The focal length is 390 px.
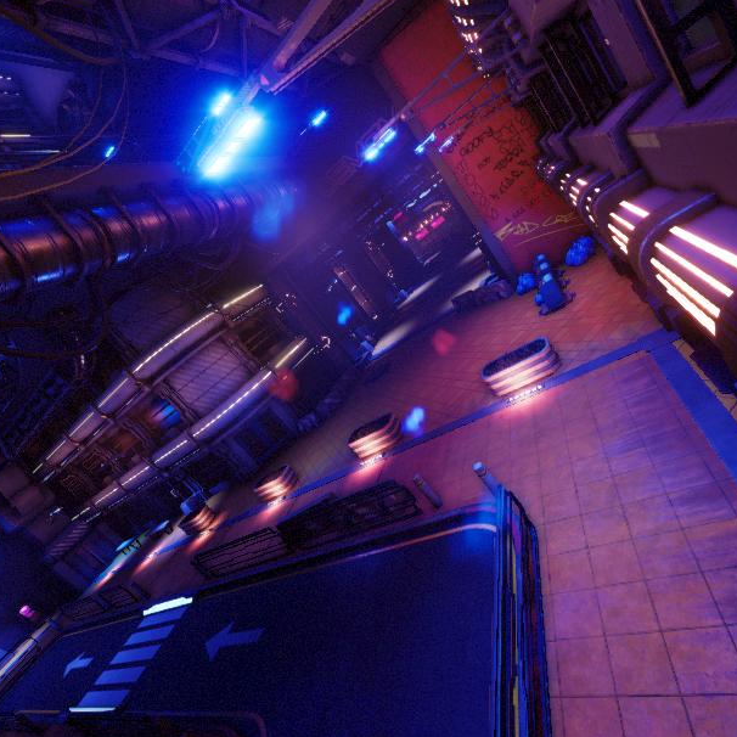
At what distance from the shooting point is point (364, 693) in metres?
7.42

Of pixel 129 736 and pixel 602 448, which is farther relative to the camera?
pixel 129 736

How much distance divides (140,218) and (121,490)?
74.7 ft

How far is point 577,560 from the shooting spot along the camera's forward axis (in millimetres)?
6538

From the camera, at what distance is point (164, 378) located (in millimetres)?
22322

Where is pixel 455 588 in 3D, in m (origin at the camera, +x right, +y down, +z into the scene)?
(1.77, 4.44, 7.96)

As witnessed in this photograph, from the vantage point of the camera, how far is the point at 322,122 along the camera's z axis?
67.9ft

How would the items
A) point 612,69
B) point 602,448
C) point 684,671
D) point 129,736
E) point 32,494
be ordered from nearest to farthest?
point 684,671
point 612,69
point 602,448
point 129,736
point 32,494

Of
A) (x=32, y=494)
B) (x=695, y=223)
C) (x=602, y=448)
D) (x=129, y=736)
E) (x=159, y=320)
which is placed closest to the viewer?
(x=695, y=223)

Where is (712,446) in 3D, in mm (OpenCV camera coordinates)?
(5837, 1326, 6542)

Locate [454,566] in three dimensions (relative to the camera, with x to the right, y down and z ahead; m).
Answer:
(1.85, 4.24, 8.43)

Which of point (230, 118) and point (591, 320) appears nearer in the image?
point (230, 118)

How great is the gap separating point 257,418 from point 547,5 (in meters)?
22.8

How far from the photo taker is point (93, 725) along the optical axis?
1262 centimetres

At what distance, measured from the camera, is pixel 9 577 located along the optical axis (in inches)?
1141

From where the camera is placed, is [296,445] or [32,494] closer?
[296,445]

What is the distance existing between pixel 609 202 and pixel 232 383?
21.6 m

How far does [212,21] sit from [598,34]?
450 inches

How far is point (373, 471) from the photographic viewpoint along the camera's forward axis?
46.0ft

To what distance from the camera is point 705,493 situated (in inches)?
237

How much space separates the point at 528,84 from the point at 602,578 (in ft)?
40.0

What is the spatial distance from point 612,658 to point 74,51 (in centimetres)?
1325

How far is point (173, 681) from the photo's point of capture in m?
12.0
